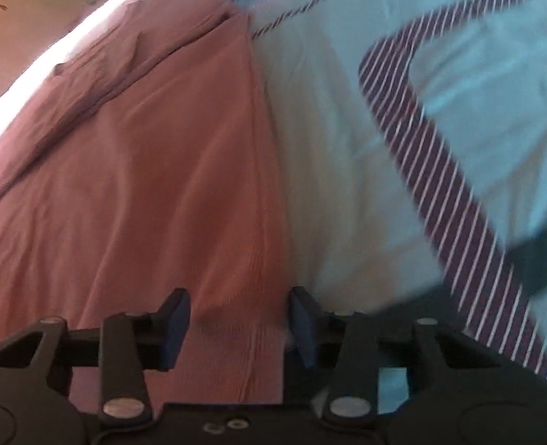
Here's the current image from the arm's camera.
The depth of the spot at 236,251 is 164 millimetres.
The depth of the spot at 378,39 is 211 millimetres.
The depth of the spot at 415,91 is 181 millimetres.
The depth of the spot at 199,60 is 294 millimetres.
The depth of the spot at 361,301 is 148 millimetres.
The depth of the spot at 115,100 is 341 millimetres.
